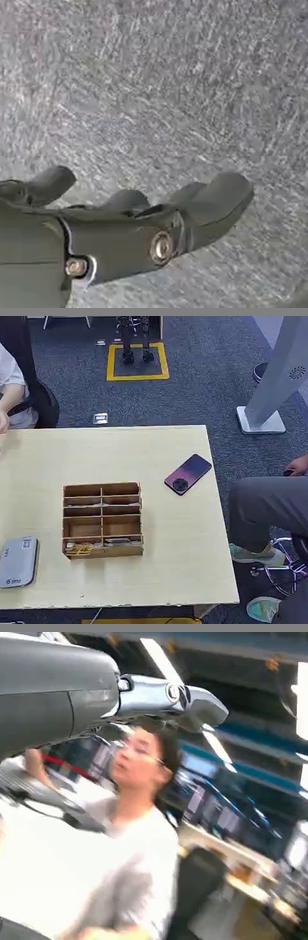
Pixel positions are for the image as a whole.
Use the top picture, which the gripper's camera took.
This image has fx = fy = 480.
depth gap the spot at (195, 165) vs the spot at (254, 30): 5 inches
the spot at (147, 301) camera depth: 38 inches
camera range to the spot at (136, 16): 30 inches
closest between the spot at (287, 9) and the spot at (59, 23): The spot at (287, 9)
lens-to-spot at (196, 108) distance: 30 inches
